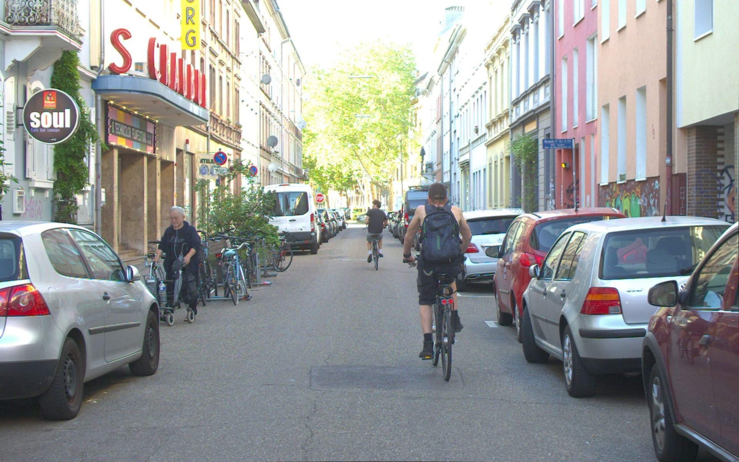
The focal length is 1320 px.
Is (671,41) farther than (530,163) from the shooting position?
No

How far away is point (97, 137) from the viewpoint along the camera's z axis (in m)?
26.5

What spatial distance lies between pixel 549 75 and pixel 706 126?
22293 mm

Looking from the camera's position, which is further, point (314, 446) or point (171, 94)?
point (171, 94)

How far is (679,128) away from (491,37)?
4197 cm

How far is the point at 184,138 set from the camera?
41441mm

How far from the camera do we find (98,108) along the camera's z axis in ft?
96.5

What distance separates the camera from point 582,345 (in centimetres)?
1058

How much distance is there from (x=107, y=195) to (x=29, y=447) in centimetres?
2193

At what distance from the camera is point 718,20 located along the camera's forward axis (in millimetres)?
21726

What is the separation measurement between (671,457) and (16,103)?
56.2 feet

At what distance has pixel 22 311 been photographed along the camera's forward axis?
9.27 m

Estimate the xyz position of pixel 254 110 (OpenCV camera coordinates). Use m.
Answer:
(-5.71, -5.85, 66.86)

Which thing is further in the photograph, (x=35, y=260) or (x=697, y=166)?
(x=697, y=166)

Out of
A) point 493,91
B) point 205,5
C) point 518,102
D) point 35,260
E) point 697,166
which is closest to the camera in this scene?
point 35,260

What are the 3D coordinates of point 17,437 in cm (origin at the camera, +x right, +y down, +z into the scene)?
(-240, 144, 906)

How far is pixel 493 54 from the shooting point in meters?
65.6

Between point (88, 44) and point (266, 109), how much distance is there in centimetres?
4957

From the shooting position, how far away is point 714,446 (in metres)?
6.78

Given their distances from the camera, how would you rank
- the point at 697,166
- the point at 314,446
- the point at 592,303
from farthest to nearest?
1. the point at 697,166
2. the point at 592,303
3. the point at 314,446

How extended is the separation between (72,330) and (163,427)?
96 centimetres

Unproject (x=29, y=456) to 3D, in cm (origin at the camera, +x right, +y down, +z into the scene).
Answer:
(-217, 148, 851)

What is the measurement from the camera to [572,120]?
125 ft
